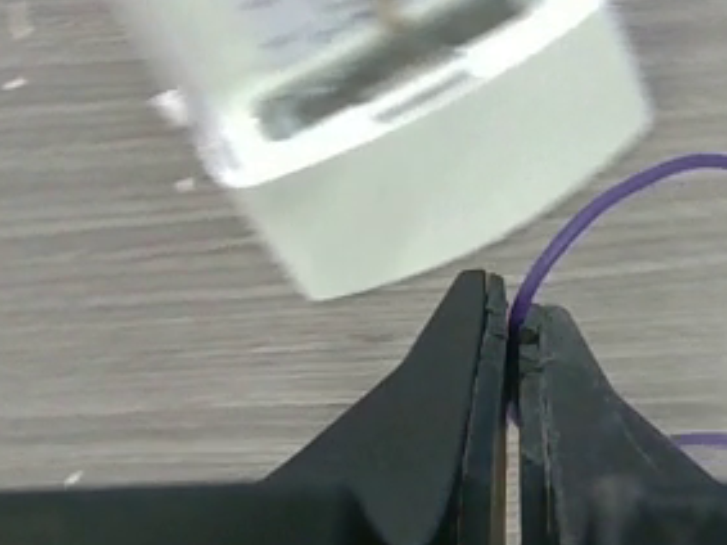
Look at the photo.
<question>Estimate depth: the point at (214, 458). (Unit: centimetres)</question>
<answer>Roughly 26.3 centimetres.</answer>
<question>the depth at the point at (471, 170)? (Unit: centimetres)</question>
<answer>Roughly 22.6 centimetres.</answer>
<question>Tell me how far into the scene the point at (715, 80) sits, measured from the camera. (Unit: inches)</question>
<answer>Roughly 10.0 inches.</answer>
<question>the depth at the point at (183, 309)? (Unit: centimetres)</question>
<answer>Roughly 27.3 centimetres.</answer>
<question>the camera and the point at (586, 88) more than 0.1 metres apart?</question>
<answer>Yes.</answer>
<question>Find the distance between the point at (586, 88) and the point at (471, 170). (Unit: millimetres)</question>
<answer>Roughly 29 millimetres.</answer>
